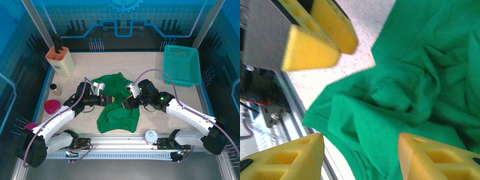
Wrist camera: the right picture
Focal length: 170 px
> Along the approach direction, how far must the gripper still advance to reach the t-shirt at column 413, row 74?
Roughly 142 millimetres.
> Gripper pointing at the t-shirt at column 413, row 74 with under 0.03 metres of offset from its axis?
nope
